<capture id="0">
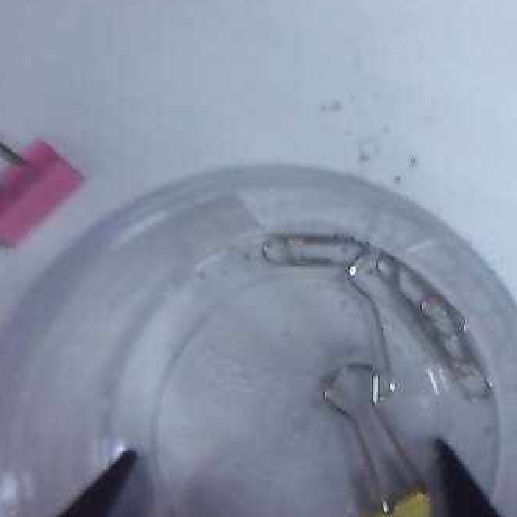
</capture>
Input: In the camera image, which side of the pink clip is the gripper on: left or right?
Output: right
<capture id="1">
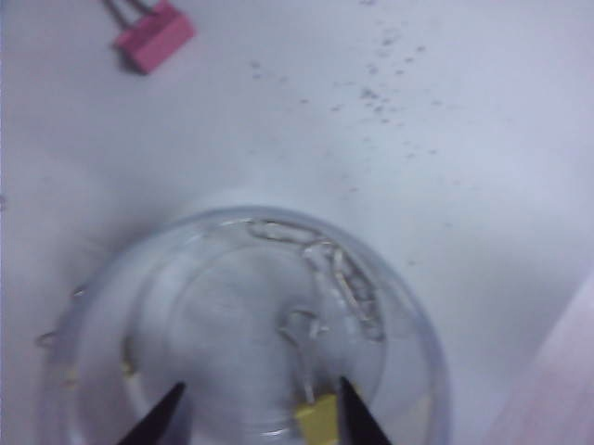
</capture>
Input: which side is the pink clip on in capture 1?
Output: left
